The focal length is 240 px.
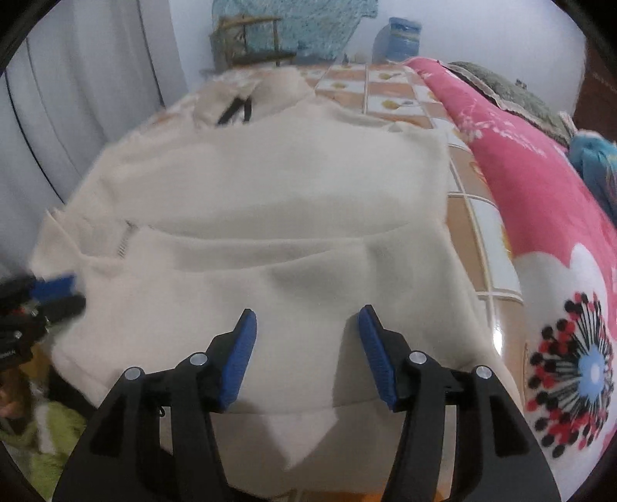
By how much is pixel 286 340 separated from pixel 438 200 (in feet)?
0.463

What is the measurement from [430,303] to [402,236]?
0.043m

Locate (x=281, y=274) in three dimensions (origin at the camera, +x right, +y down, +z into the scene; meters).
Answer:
(-0.014, 0.011, 0.134)

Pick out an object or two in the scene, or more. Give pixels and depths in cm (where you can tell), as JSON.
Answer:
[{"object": "bed", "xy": [390, 93], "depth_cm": 35.4}, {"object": "pink flowered blanket", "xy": [540, 201]}]

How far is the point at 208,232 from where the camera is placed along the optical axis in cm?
15.8

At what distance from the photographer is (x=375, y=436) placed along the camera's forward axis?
0.087 metres

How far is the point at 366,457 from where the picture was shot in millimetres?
81

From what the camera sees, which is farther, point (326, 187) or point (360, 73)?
point (360, 73)

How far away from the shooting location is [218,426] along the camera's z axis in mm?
95

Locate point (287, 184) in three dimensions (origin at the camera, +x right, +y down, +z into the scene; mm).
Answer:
(-14, -54, 174)

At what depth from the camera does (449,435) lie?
0.073 m

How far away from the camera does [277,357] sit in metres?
0.112

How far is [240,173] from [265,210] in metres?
0.061

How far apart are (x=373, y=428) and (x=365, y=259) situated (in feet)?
0.301

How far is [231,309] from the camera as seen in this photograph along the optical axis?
12.7 cm

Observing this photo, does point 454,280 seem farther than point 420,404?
Yes

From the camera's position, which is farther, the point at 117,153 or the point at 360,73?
the point at 360,73

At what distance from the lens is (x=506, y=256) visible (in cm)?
13.5
